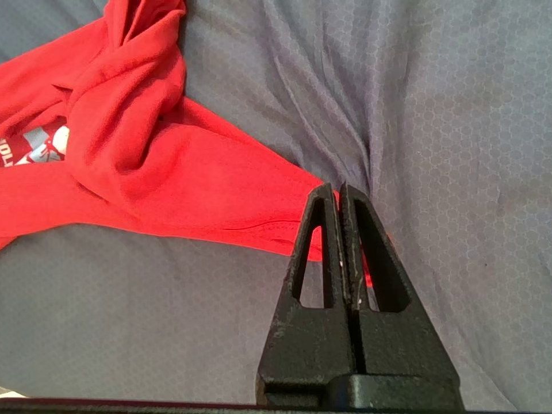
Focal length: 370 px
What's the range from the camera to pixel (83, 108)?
30.3 cm.
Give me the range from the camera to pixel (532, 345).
About 23.3 cm from the camera.
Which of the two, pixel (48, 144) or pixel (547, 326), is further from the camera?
Pixel (48, 144), by depth.
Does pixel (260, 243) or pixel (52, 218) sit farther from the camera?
That's pixel (52, 218).
